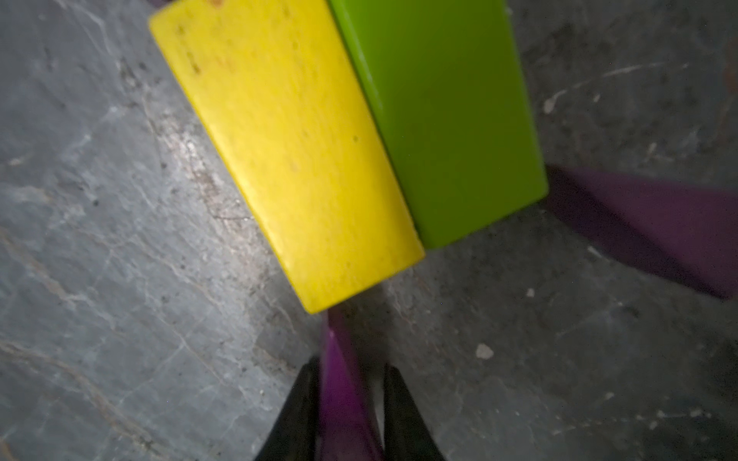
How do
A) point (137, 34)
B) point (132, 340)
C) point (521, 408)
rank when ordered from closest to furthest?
1. point (137, 34)
2. point (132, 340)
3. point (521, 408)

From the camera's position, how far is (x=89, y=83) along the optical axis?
6.8 cm

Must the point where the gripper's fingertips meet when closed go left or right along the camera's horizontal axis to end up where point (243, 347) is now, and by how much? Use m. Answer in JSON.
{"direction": "left", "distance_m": 0.040}

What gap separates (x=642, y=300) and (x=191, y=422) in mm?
178

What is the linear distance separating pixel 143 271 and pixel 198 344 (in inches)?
1.13

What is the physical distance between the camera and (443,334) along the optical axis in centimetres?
9.6

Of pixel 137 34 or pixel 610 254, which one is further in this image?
pixel 610 254

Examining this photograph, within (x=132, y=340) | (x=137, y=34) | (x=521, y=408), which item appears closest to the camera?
(x=137, y=34)

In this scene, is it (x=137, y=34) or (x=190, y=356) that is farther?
(x=190, y=356)

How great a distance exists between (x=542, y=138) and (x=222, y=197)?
100mm

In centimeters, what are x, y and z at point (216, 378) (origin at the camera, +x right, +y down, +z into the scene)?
(-5.0, 5.0, 9.4)

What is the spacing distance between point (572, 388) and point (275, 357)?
0.403ft

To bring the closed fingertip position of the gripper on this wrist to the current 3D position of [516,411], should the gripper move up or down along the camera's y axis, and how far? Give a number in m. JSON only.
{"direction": "down", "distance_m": 0.021}

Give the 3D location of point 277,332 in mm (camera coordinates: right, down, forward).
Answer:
(-27, 33, 91)

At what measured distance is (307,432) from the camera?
0.070 meters

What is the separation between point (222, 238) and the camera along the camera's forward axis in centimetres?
8.1

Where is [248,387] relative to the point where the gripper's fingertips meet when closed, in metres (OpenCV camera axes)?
(-0.040, 0.003, 0.000)

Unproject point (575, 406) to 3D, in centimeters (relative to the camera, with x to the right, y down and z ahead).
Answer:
(9.5, 7.1, 11.1)

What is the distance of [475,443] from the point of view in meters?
0.112

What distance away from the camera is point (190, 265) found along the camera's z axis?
8.2cm

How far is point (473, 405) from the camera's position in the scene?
0.349ft

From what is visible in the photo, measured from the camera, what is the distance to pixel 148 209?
77mm

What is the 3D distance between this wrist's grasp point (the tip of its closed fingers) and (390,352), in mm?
15

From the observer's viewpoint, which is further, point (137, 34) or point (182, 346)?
point (182, 346)

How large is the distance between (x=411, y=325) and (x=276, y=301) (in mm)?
49

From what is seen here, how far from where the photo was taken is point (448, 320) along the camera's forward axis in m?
0.095

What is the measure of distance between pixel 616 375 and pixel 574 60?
11.7cm
